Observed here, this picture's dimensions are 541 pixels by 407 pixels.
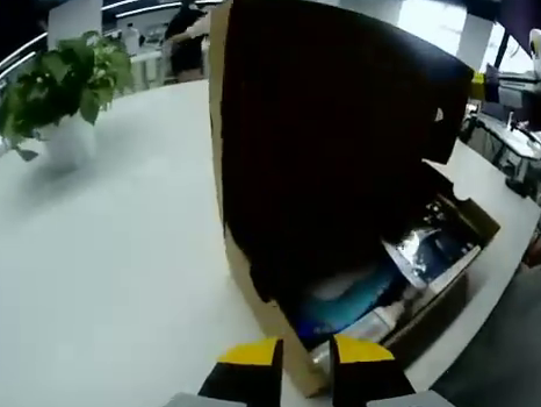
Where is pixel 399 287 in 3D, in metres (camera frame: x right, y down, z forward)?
(0.128, 0.083, 0.210)

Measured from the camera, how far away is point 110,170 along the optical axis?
1.373 ft

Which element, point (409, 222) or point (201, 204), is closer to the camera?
point (409, 222)

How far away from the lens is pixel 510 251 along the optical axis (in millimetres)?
288

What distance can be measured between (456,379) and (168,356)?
1.058 feet

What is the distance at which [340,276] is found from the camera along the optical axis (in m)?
0.22

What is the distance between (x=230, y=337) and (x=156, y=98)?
871 millimetres

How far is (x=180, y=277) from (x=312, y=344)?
160mm

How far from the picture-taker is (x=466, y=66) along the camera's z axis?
0.637ft

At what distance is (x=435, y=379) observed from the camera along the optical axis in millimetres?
156

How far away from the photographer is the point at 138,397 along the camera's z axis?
14.8 cm

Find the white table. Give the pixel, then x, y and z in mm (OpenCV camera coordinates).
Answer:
(101, 291), at (-208, 95, 229)

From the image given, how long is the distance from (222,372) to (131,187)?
0.39 m

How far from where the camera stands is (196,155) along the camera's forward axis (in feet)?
1.48

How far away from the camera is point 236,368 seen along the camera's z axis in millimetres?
75

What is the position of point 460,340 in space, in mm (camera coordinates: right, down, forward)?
(214, 154, 185)

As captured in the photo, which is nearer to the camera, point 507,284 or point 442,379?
point 442,379
